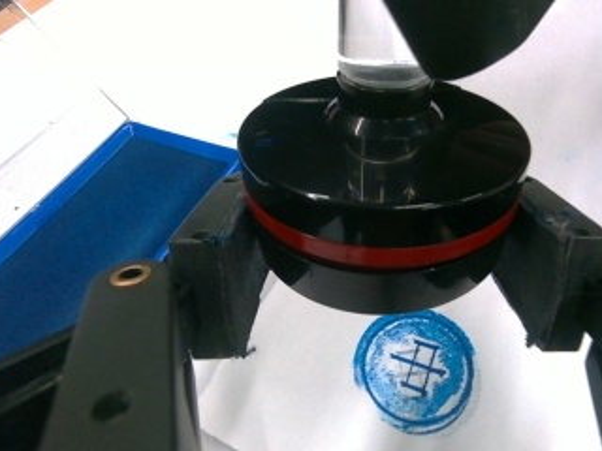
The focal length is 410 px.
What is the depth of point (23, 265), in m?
0.18
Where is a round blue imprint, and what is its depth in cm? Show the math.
Pixel: (412, 359)
Endpoints: (372, 324), (460, 412)
Apparent span = √((460 − 372)² + (412 − 324)²) = 124 px
True span ≈ 4.4 cm
Depth = focal length × true span / apparent span = 410 × 4.4 / 124 = 14.5 cm
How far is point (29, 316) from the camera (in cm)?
16.3
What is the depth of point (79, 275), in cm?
17.3
